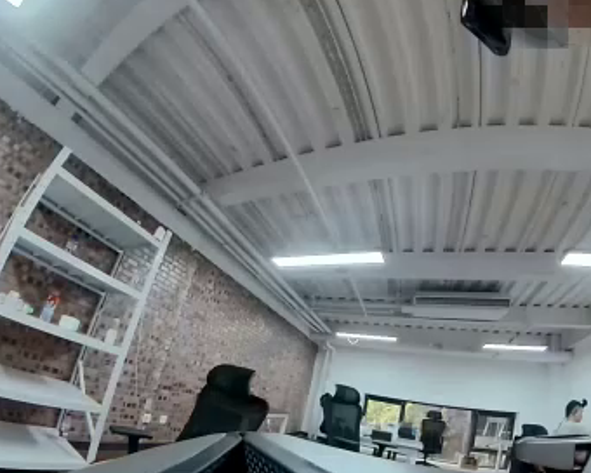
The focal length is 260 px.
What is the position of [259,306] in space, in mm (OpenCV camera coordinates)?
(-577, 1158, 4241)

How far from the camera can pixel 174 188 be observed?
94.90 inches

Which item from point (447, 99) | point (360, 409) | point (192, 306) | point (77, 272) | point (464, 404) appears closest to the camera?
point (77, 272)

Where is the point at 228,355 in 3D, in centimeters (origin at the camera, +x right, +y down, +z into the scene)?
(-91.9, 166.2, 336.5)

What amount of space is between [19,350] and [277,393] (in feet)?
14.433

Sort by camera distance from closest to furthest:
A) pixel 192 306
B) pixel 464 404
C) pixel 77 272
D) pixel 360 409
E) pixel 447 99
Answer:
pixel 77 272
pixel 447 99
pixel 360 409
pixel 192 306
pixel 464 404

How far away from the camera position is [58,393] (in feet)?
3.405

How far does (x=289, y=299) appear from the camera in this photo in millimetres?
4532

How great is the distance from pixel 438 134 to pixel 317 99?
0.919m

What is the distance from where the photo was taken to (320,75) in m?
1.777

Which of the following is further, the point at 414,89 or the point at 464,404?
the point at 464,404

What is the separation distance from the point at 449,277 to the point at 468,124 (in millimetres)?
1850

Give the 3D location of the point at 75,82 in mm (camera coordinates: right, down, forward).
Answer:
(-1480, -1207, 1448)

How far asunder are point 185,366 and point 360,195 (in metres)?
2.693

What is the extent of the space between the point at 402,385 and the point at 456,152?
504.2 cm

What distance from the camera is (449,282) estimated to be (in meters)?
3.751

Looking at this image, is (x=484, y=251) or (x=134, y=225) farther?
(x=484, y=251)

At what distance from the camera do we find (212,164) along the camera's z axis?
2.678 meters

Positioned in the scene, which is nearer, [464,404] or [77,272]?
[77,272]

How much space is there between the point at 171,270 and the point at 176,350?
914 mm

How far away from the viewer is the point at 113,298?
1975 mm

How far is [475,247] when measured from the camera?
2.982 metres

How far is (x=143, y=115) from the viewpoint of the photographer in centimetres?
221.3
